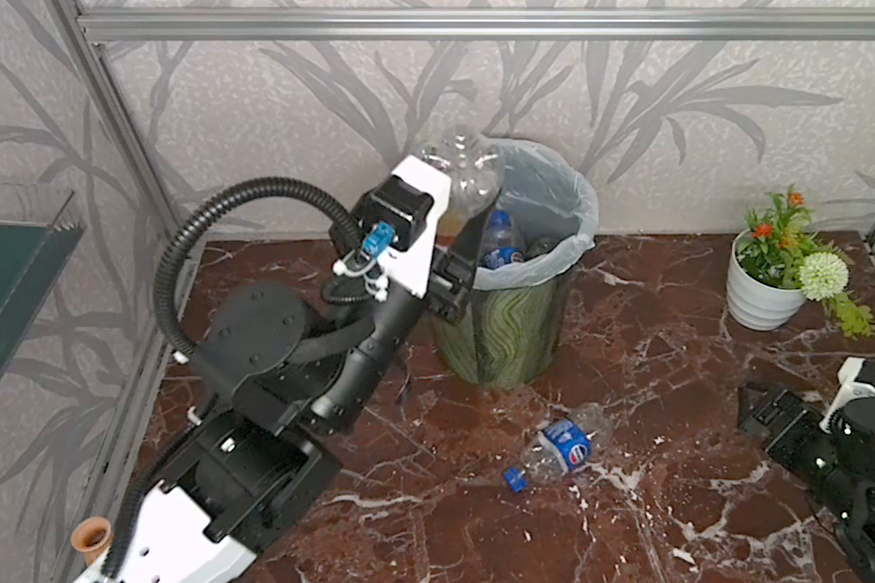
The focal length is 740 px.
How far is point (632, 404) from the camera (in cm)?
102.8
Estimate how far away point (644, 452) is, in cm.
98.4
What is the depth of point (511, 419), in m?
1.014
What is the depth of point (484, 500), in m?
0.943
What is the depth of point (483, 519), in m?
0.924
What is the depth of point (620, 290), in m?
1.171
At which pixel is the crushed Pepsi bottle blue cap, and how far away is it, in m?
(565, 445), 0.941 m
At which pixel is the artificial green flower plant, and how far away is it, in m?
(782, 242), 1.009 m
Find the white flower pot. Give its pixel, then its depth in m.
(759, 304), 1.053 m
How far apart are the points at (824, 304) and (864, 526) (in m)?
0.421
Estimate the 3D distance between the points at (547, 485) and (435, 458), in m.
0.151
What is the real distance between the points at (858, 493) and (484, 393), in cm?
52.3
